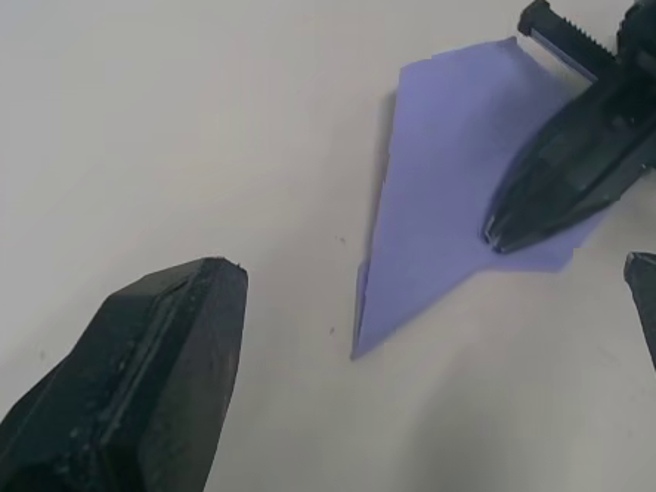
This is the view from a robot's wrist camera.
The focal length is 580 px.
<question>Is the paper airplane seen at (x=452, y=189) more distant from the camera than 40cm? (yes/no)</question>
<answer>no</answer>
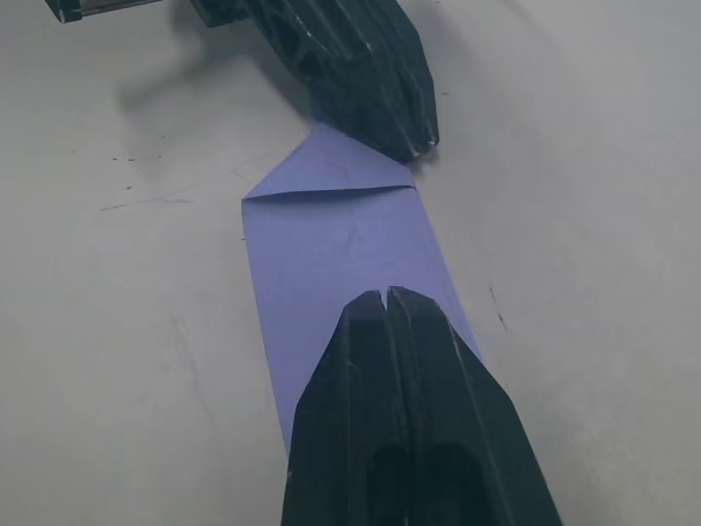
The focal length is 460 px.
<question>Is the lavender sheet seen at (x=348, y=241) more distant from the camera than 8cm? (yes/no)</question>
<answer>yes</answer>
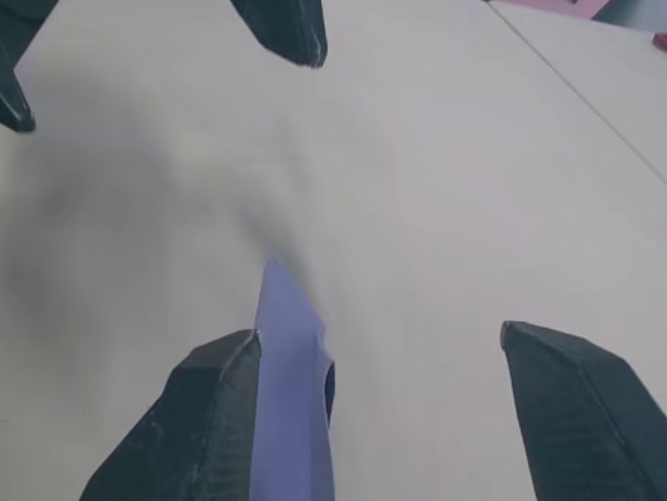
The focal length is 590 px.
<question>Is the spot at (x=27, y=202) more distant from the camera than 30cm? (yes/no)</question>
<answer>no</answer>
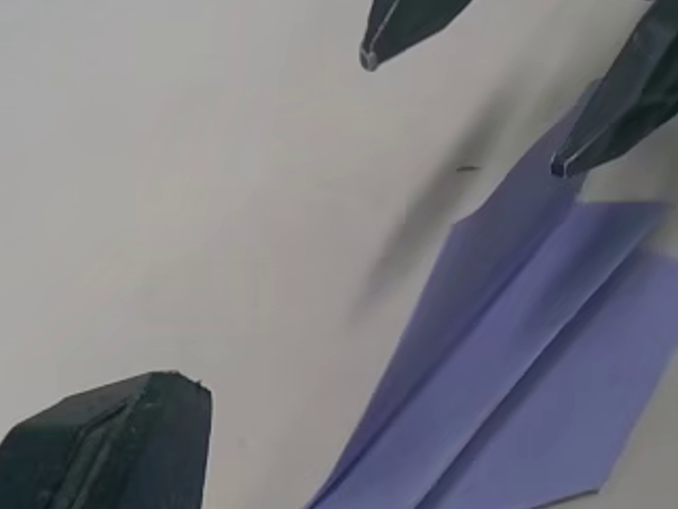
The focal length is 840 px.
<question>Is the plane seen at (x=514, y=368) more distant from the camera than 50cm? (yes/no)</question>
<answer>no</answer>
